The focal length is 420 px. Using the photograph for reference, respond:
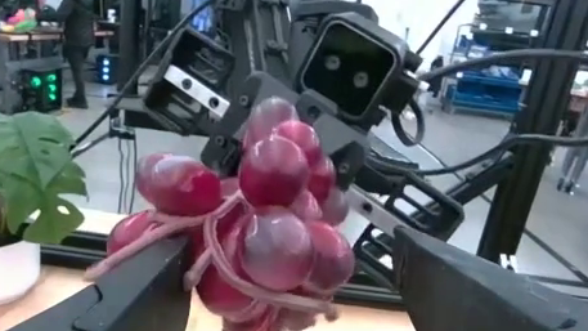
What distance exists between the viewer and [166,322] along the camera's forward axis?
0.081m

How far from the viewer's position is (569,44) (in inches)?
20.07

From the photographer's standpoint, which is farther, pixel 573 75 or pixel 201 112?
pixel 573 75

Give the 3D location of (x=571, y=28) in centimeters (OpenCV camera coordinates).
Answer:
(31.6, -15.6, 50.7)

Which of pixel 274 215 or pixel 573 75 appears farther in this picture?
pixel 573 75

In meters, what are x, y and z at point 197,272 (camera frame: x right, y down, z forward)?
(-0.023, 0.026, 0.098)

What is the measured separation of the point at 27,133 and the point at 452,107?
5660 millimetres

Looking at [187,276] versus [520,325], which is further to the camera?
[187,276]

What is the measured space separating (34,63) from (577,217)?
5235mm

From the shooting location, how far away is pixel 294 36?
0.969 feet

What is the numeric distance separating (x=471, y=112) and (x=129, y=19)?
17.469ft

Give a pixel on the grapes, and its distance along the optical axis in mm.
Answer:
[264, 231], 99 mm

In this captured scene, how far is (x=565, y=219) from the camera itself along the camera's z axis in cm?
354.5

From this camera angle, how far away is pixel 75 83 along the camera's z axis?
4495mm

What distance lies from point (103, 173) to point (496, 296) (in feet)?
10.538

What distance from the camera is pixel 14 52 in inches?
154.80

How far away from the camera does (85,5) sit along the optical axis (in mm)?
4396

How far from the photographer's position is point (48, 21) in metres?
4.354
